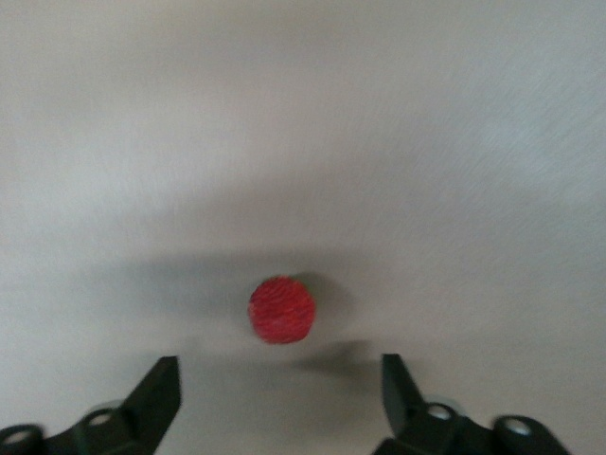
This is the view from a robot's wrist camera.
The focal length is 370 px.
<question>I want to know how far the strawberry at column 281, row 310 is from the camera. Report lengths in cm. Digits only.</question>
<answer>16.3</answer>
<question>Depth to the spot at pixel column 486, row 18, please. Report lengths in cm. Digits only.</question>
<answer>15.9</answer>
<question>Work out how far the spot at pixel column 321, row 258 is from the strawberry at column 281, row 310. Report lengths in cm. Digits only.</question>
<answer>3.4</answer>
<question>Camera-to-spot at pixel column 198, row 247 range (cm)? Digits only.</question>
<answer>19.6</answer>
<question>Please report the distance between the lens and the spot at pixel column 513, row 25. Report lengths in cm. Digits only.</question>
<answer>15.7</answer>
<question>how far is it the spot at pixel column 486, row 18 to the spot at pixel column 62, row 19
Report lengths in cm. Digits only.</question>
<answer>22.4</answer>
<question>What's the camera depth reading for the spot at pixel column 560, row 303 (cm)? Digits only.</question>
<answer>15.9</answer>
